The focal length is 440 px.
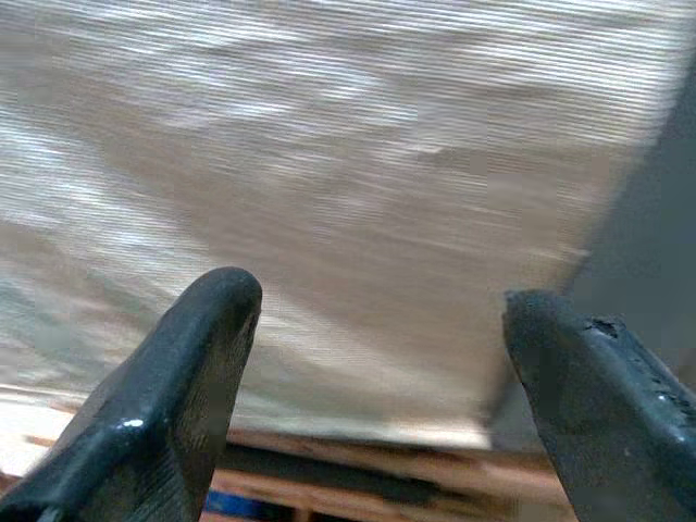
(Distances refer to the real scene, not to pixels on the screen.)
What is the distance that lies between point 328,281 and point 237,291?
101 millimetres

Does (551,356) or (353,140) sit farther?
(353,140)

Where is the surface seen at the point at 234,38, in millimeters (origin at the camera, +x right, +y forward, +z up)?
(-35, 133, 66)

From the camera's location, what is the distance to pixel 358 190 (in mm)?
156

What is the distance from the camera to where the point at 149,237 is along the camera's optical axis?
0.614ft

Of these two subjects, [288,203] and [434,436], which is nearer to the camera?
[288,203]

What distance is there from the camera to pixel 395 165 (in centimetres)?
14.8

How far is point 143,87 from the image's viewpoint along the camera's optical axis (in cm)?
14.6

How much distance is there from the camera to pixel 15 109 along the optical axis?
0.159 metres

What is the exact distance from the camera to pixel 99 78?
147 millimetres

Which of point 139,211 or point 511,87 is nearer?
point 511,87

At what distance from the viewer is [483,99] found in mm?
130

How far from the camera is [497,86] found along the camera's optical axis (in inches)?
5.01

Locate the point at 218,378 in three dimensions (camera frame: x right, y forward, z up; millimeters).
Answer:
(-22, 74, -21)

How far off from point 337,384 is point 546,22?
0.184 metres

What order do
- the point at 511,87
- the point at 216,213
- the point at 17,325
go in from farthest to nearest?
the point at 17,325
the point at 216,213
the point at 511,87

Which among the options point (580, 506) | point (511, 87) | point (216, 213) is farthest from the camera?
point (216, 213)

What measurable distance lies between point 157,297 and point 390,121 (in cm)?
13.9

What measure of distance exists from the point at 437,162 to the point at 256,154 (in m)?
0.063

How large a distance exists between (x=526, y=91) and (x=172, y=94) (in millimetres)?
113

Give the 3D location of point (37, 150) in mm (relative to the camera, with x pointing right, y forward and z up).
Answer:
(-121, 168, 40)

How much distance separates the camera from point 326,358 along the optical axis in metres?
0.219

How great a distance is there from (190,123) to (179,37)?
2.7 cm
